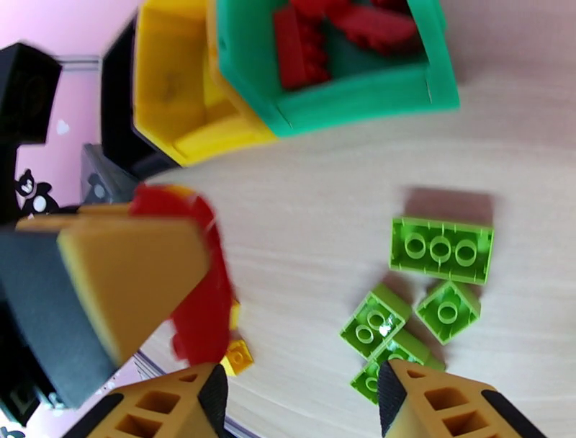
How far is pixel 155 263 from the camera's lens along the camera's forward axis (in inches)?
2.71

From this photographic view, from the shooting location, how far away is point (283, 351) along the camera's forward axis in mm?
287

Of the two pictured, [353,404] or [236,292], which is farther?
[236,292]

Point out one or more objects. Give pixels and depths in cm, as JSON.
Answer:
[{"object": "blurred red brick", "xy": [204, 306], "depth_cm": 8.7}, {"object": "yellow bin", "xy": [180, 108], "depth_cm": 25.4}, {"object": "green bin", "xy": [360, 101], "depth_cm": 15.4}]

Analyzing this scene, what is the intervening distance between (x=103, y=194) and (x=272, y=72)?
0.333 meters

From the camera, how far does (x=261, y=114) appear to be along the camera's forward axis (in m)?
0.180

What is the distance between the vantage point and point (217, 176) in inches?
11.50

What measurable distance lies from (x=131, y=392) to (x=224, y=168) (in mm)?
245

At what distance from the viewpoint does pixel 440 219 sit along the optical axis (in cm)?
17.7

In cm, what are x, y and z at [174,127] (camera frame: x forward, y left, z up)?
(25.1, 11.3, 9.2)

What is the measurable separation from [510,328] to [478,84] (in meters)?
0.159

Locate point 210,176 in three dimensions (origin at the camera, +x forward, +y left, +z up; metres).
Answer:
(0.299, 0.089, 0.052)

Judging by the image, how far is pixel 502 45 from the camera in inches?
4.86

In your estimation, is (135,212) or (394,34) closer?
(135,212)

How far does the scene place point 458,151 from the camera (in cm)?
16.2

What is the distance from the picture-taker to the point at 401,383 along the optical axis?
71 mm

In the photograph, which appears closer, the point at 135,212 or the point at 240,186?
the point at 135,212

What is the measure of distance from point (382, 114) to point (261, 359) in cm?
27.6
